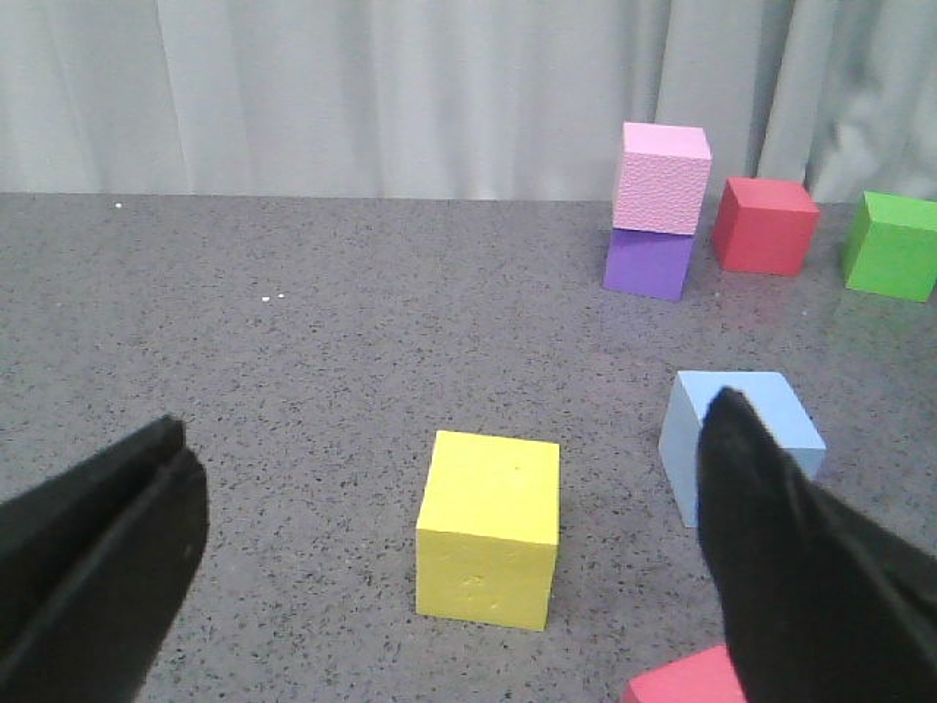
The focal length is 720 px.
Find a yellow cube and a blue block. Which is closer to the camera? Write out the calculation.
Yellow cube: at (489, 513), depth ~ 30.9 cm
Blue block: at (766, 388), depth ~ 38.7 cm
Comparison: 30.9 < 38.7
Answer: yellow cube
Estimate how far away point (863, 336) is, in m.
0.536
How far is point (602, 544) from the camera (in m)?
0.373
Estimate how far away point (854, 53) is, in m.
0.664
